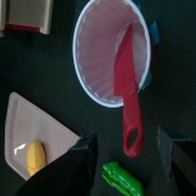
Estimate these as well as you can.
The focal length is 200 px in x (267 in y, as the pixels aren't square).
Looking through the camera, the red cup near [114, 65] is about 30.7cm away.
As for the knife near [129, 94] and the point at [158, 165], the farther away is the point at [158, 165].
Measured from the camera, the point at [71, 114] sits behind the point at [156, 49] by 9.3cm.
The point at [79, 96] has a depth from the camera of 38.7cm.
Looking at the point at [80, 43] and the point at [174, 152], the one further back is the point at [80, 43].
From the viewpoint of this photo, the point at [100, 4] is 23.4cm away.
